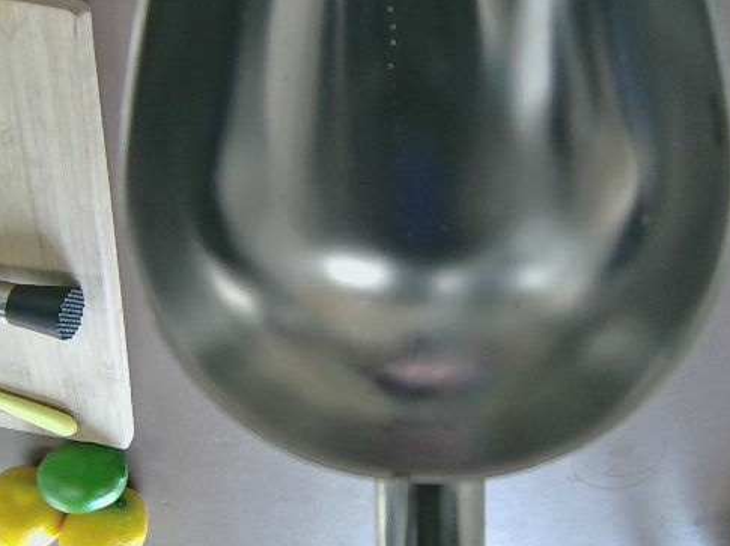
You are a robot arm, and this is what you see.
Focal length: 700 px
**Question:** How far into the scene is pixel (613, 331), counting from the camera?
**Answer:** I'd say 6.5 in.

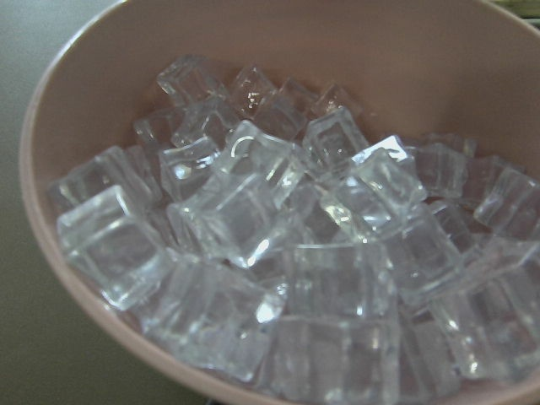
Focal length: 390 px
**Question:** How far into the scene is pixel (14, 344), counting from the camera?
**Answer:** I'd say 6.9 in.

